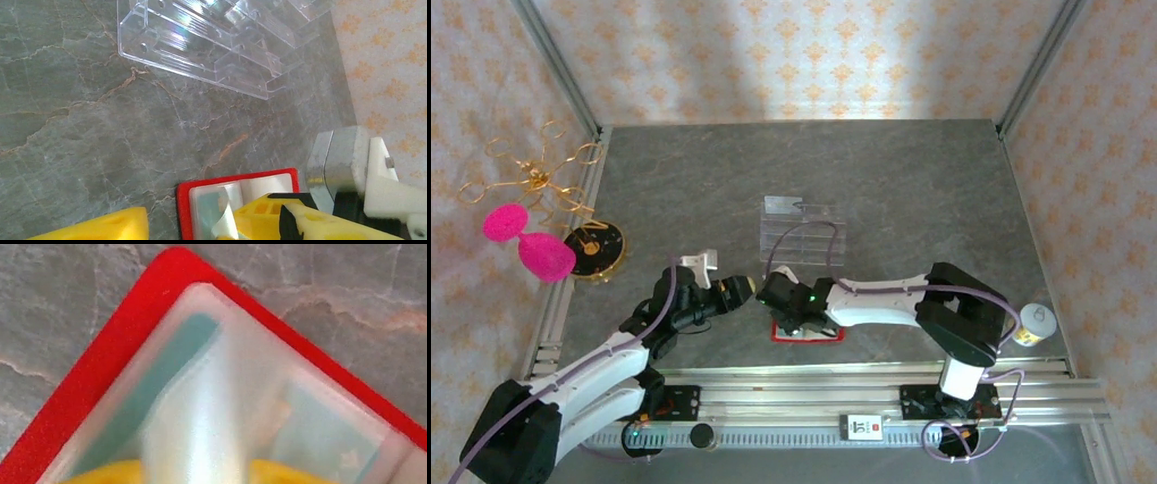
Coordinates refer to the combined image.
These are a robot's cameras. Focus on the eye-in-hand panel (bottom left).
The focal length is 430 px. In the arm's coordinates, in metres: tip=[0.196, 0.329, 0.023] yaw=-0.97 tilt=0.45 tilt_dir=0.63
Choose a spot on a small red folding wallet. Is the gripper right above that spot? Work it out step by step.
Small red folding wallet: pixel (104, 354)
Going straight down, the gripper lands at: (197, 480)
Error right in the picture ≈ -0.022 m
Error up in the picture ≈ 0.027 m
Picture right, in the arm's axes = (cos(yaw), sin(yaw)) = (cos(-0.97), sin(-0.97)) = (0.565, -0.825)
Picture up, in the arm's axes = (-sin(yaw), cos(yaw)) = (0.825, 0.565)
Move = error right × picture right + error up × picture up = -0.022 × (0.565, -0.825) + 0.027 × (0.825, 0.565) = (0.010, 0.033) m
Goal = tip + move = (0.196, 0.329) + (0.010, 0.033) = (0.206, 0.362) m
Distance to move = √(0.010² + 0.033²) = 0.034 m
Lined up (within 0.02 m)? 0.034 ≥ 0.02, so no
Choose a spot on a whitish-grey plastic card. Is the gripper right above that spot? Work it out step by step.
Whitish-grey plastic card: pixel (198, 412)
Going straight down, the gripper lands at: (197, 480)
Error right in the picture ≈ 0.000 m
Error up in the picture ≈ 0.016 m
Picture right, in the arm's axes = (cos(yaw), sin(yaw)) = (cos(-0.97), sin(-0.97)) = (0.565, -0.825)
Picture up, in the arm's axes = (-sin(yaw), cos(yaw)) = (0.825, 0.565)
Move = error right × picture right + error up × picture up = 0.000 × (0.565, -0.825) + 0.016 × (0.825, 0.565) = (0.013, 0.009) m
Goal = tip + move = (0.196, 0.329) + (0.013, 0.009) = (0.209, 0.338) m
Distance to move = √(0.013² + 0.009²) = 0.016 m
Lined up (within 0.02 m)? 0.016 < 0.02, so yes
